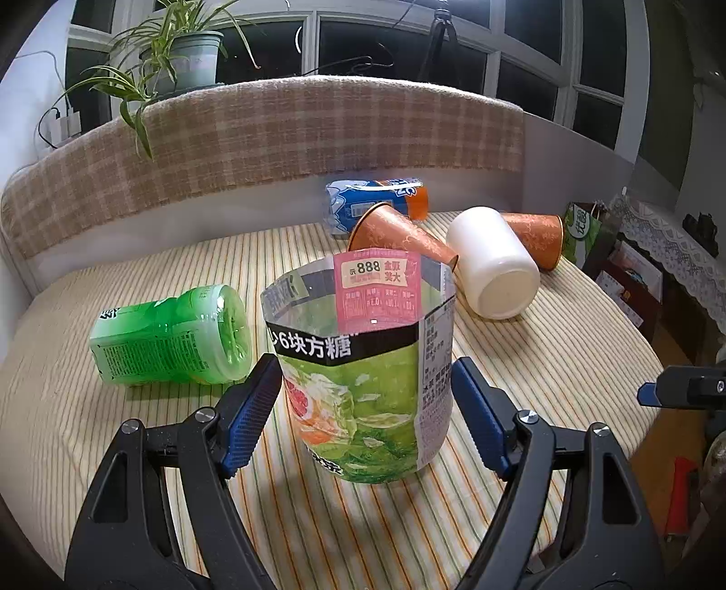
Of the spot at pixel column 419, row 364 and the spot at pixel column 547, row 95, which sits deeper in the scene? The spot at pixel column 547, row 95, it's more distant.
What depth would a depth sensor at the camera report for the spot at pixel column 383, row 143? Estimated at 34.2 cm.
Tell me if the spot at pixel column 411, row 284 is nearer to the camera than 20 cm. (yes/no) Yes
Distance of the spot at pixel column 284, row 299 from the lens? Looks like 9.3 cm.
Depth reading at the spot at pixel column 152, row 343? Depth: 13.2 cm.
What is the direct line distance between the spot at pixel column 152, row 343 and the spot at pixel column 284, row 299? Somewhere around 11.4 cm.
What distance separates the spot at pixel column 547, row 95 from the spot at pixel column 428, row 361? It's about 213.4 cm.
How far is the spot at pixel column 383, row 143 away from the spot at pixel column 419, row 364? I'd say 33.9 cm.
